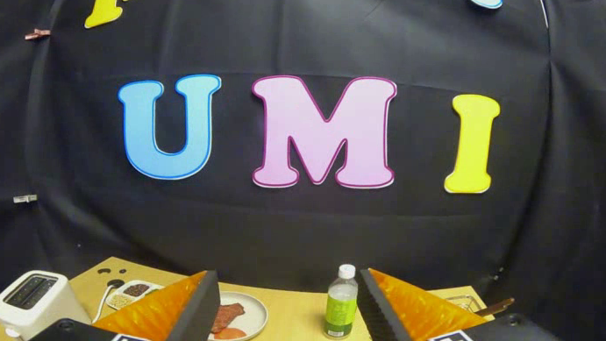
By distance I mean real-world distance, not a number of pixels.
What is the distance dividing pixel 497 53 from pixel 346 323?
34.30 inches

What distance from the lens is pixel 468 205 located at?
0.70 metres

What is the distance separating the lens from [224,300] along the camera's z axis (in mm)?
640

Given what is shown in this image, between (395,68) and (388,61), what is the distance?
27mm

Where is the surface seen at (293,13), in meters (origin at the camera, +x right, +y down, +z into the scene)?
(-0.022, -0.475, 0.655)

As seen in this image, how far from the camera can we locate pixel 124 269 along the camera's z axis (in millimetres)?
744

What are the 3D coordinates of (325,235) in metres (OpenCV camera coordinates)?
(0.061, 0.196, 0.738)

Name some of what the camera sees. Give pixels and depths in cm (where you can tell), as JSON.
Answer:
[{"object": "small bottle", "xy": [341, 305], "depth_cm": 46.7}, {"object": "white toaster", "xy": [32, 302]}]

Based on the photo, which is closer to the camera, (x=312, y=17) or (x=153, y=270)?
(x=312, y=17)

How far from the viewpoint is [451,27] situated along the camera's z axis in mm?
623

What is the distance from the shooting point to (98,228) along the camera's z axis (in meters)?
0.85

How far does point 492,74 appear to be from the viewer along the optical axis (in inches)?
24.83

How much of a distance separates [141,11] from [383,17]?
0.75 meters

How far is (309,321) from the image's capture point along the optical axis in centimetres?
58.4

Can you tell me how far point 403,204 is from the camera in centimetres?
71.0

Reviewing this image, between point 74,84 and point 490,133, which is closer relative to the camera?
point 490,133

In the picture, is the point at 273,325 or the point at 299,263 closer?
the point at 273,325

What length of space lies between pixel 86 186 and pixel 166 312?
100.2cm
